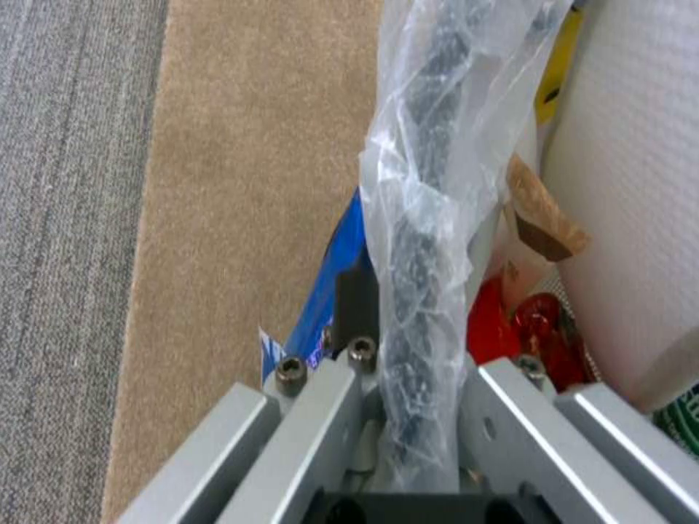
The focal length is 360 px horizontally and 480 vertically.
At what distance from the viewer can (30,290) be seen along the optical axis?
397mm

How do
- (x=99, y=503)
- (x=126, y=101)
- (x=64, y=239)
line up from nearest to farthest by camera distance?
(x=99, y=503) → (x=64, y=239) → (x=126, y=101)

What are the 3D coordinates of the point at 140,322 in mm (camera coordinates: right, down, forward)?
(-235, 50, 402)

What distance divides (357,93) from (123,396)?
1.370 ft

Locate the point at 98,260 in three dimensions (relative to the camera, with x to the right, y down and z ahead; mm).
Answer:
(-294, -2, 415)

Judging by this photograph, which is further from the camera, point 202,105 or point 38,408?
point 202,105

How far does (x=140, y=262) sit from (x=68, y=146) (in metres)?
0.151

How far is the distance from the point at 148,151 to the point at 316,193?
21.9 centimetres

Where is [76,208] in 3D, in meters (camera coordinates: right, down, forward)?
(-0.326, -0.049, 0.423)

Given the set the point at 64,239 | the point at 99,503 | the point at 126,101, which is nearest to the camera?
the point at 99,503

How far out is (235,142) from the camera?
0.476m

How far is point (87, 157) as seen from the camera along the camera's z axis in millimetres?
440

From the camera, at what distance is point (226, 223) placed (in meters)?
0.450

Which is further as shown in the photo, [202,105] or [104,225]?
[202,105]

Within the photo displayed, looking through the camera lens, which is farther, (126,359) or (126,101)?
(126,101)

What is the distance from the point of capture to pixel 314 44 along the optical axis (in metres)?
0.535

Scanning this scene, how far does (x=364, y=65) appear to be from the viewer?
543mm

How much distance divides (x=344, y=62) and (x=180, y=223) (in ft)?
0.966

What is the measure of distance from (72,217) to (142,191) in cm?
7.9

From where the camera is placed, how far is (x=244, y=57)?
0.505 meters

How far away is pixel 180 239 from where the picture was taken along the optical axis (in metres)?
0.434

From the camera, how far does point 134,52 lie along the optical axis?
0.493m

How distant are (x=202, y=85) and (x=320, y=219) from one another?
0.215 m
